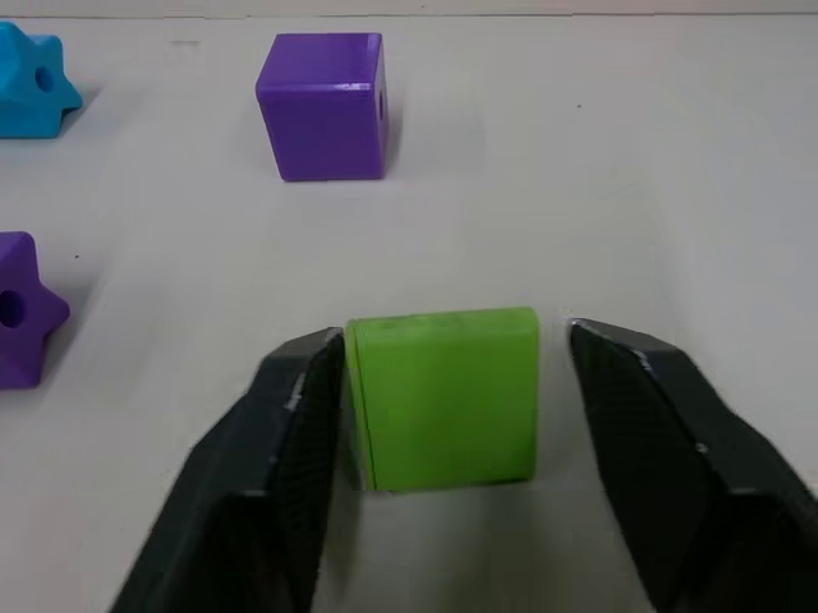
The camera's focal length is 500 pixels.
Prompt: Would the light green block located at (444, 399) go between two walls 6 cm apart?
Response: Yes.

